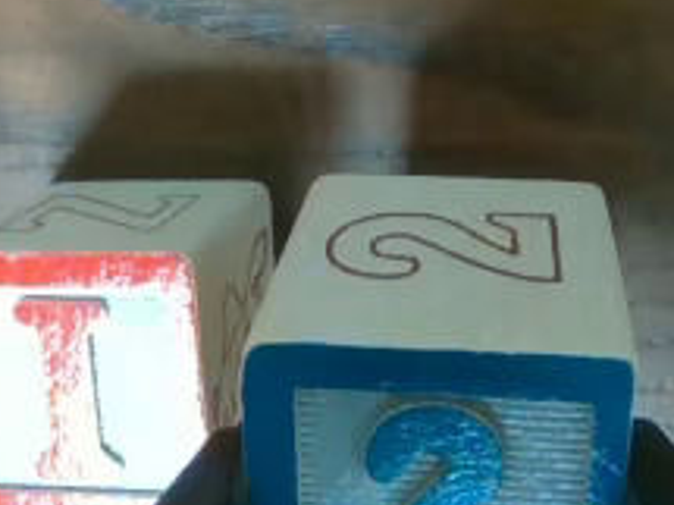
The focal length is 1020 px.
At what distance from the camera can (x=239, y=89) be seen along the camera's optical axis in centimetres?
12.5

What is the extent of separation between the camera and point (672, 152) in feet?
0.386

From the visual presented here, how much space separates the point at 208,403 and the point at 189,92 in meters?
0.041

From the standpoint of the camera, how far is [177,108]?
12.8cm

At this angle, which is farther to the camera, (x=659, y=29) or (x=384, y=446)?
(x=659, y=29)

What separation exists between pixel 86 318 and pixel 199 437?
0.016m

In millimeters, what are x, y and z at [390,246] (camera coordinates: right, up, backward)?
(5, 1, -95)

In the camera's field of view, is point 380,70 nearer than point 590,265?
No

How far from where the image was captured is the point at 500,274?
0.090m

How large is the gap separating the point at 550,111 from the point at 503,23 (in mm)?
12

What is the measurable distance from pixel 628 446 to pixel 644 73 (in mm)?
49

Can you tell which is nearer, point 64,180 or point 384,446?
point 384,446

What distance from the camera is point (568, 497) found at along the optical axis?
81 mm

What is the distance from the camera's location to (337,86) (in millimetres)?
123

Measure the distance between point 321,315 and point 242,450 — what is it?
0.042 feet

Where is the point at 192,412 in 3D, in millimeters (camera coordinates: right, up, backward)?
(-14, -15, -103)

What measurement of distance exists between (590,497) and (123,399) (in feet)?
0.155

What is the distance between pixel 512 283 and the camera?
8.8 centimetres

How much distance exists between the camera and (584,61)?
116 mm

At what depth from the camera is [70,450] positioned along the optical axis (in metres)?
0.107

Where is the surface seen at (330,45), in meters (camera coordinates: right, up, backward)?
(-0.001, 0.025, -0.122)
